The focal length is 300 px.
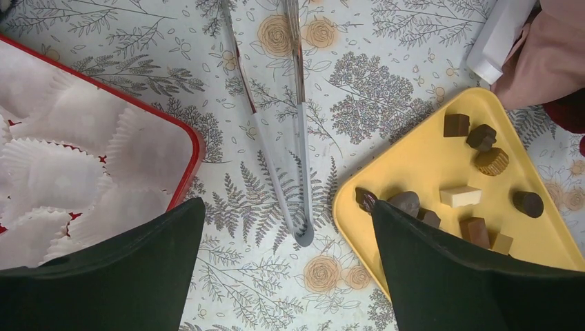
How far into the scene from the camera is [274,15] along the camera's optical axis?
0.274 meters

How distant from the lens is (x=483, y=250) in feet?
0.284

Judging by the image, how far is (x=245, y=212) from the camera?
0.927ft

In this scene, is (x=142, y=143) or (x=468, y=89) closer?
(x=142, y=143)

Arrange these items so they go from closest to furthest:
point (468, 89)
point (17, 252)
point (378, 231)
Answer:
point (378, 231)
point (17, 252)
point (468, 89)

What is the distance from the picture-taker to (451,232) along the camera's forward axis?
327mm

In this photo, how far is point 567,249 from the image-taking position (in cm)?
35.7

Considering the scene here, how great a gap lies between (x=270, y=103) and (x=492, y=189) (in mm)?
267

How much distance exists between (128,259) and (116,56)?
0.235 meters

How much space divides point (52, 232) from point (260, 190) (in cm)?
17.0

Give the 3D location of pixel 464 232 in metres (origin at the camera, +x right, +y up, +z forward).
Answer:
(0.186, -0.069, 0.321)

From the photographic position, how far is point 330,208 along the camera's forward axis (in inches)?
11.79

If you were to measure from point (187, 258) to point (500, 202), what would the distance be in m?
0.351

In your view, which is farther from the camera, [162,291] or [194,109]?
[194,109]

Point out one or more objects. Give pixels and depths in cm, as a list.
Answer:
- red box (196, 147): 21.6 cm

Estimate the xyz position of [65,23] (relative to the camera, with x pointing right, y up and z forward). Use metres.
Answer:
(-0.188, 0.120, 0.242)

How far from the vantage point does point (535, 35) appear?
0.290 metres

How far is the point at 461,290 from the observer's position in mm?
72
